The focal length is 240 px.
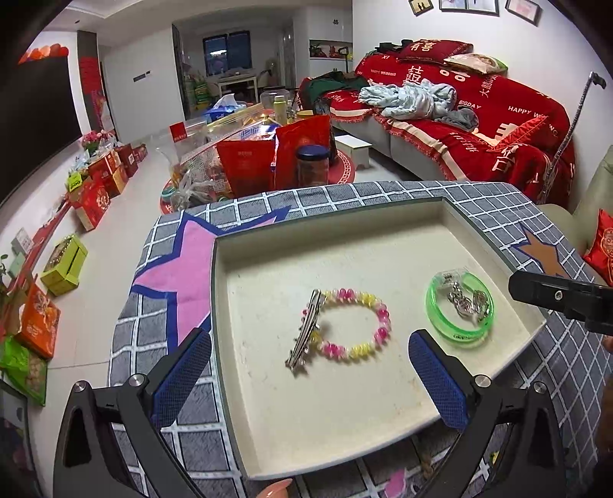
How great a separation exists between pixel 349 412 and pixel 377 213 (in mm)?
204

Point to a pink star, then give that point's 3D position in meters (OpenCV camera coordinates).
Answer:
[184,264], at (-0.143, 0.002, 0.244)

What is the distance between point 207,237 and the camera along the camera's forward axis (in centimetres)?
27.4

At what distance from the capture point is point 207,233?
27.9cm

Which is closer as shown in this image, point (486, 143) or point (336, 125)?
point (486, 143)

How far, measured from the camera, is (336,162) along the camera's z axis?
34.13 inches

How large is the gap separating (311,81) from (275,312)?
9.032 ft

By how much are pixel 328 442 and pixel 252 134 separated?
84.2 cm

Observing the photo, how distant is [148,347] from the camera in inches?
6.78

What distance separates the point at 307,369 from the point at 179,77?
500.8cm

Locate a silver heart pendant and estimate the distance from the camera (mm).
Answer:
[465, 301], 188 mm

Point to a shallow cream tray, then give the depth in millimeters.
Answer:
[337, 245], 254 millimeters

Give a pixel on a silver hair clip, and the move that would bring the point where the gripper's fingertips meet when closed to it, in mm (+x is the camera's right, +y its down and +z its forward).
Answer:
(304, 333), offset (-3, 18, 39)

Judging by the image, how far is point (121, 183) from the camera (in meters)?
1.659

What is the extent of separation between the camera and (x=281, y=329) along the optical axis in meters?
0.189

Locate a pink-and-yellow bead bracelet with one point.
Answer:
(377, 306)

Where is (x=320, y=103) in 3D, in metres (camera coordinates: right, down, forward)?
(0.041, -0.560, 0.696)

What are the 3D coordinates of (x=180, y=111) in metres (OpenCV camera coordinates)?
(-2.348, -2.744, 3.183)

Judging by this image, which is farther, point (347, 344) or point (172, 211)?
point (172, 211)

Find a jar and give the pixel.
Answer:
(312,164)

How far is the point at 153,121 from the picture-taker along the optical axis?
2988 mm

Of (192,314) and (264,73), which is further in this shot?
(264,73)

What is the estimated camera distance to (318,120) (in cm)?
60.6
